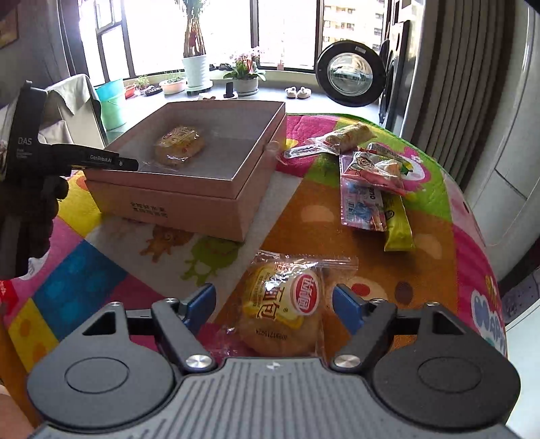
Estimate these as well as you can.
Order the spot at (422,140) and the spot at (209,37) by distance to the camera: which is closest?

The spot at (422,140)

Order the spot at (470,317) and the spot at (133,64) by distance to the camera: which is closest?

The spot at (470,317)

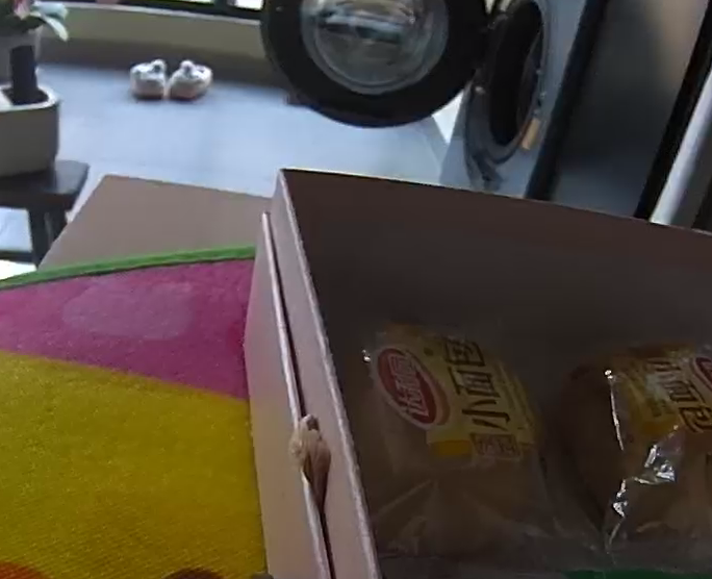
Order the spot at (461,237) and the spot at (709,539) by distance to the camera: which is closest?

The spot at (709,539)

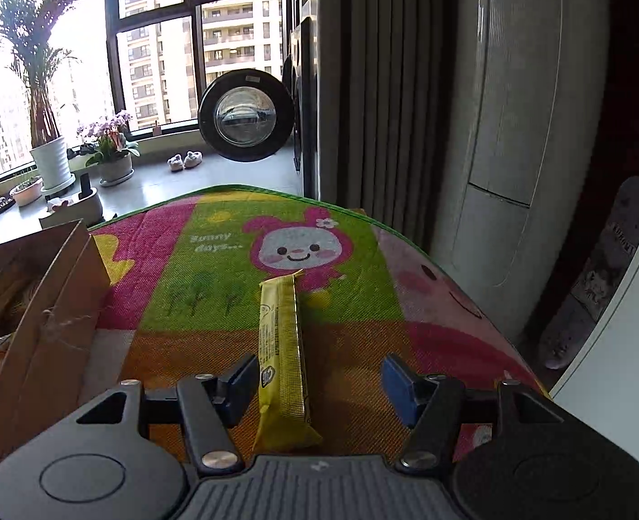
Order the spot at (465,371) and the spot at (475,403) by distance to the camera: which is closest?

The spot at (475,403)

